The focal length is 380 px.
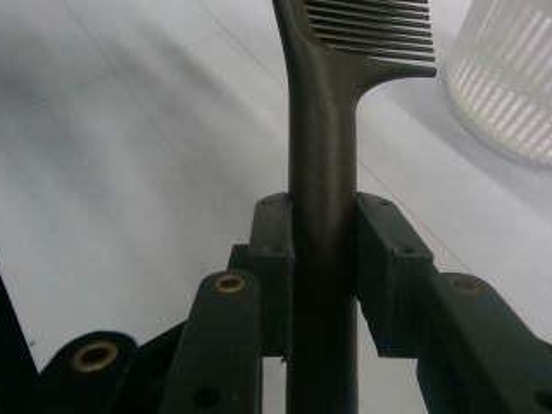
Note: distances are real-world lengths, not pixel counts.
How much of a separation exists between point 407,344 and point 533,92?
0.201m

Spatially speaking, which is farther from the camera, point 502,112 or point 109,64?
point 109,64

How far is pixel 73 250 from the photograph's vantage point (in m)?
0.199

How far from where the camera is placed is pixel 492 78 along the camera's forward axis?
226 mm

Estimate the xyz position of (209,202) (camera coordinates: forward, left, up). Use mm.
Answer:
(217, 38, 2)

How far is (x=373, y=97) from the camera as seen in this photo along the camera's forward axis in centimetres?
26.9

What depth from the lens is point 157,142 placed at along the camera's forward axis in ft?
0.784

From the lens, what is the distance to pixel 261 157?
0.775ft

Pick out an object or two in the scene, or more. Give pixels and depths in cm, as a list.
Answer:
- handle (319,214): 8.4 cm
- teeth (371,33): 9.3 cm

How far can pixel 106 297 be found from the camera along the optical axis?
188 millimetres

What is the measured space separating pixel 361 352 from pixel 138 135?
7.23 inches

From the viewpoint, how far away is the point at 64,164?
0.227m

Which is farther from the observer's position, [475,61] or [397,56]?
[475,61]

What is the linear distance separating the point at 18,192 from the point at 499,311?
24.1 cm

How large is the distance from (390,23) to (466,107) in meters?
0.186

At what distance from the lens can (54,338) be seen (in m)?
0.177

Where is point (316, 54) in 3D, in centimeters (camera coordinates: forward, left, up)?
(8.8, -1.0, 3.6)
